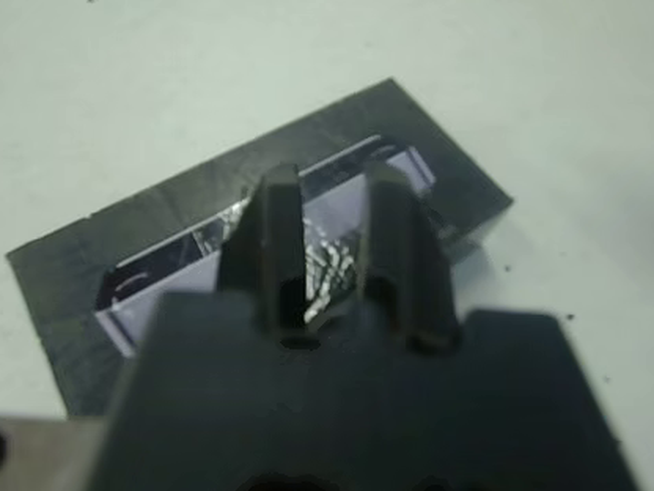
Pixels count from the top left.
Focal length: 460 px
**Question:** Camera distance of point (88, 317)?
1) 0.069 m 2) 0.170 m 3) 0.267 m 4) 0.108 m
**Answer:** 4

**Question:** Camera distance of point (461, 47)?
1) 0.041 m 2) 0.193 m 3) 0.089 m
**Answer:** 2

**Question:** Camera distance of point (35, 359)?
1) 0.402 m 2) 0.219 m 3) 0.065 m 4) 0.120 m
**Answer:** 4

